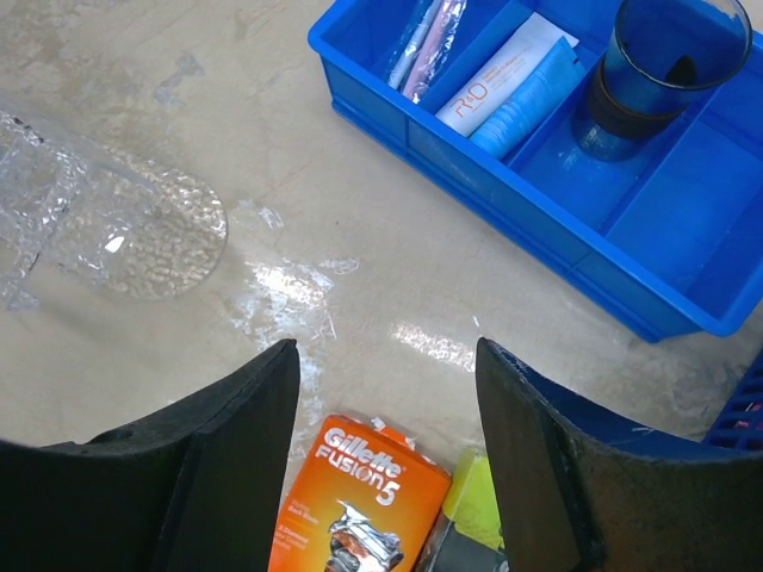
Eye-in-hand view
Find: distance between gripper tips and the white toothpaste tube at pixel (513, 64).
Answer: Approximately 13.0 in.
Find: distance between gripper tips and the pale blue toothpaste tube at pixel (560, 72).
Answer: Approximately 13.4 in.
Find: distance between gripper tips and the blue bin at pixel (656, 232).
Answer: Approximately 12.6 in.
